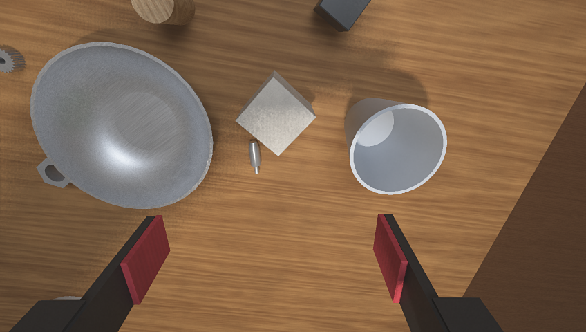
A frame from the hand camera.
distance camera the surface at x=372, y=149
(in inches) Reply in plain English.

Looks like 12.3 inches.

Is distance camera to the nut located at x=52, y=174 smaller than 8 inches? (Y/N)

N.

Say the depth of the cup located at x=393, y=144. (in inches) Reply in plain English.

It's about 11.8 inches away.

Camera distance of the block located at x=276, y=113 (inches)? Reply in plain English.

Roughly 9.9 inches from the viewpoint.

How far away from the viewer does the cylinder located at x=165, y=11 sit (inches)? Reply in plain English.

Around 8.3 inches.

Give me the depth of the surface at x=126, y=174. (in inches) Reply in plain English.

Roughly 12.1 inches.

What's the camera's distance to the plug located at x=254, y=155 (inches)? Reply in plain English.

12.2 inches from the camera.

